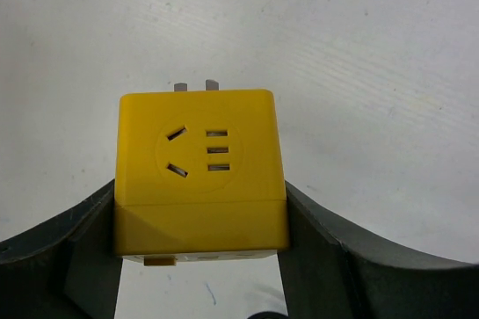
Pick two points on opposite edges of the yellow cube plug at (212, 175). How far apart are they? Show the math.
Actual size ≈ 5.8 cm
Edges: (115, 181), (282, 171)
Size in pixels = sqrt((282 - 115)^2 + (181 - 171)^2) = 167 px
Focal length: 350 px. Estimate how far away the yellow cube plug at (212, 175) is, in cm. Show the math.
Depth = focal length * actual size / size in pixels = 350 * 5.8 / 167 = 12.2 cm
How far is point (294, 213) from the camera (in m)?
0.11
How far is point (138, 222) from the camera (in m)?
0.11
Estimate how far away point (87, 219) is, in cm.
9.7
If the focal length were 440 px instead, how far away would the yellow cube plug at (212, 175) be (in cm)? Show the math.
Depth = focal length * actual size / size in pixels = 440 * 5.8 / 167 = 15.3 cm
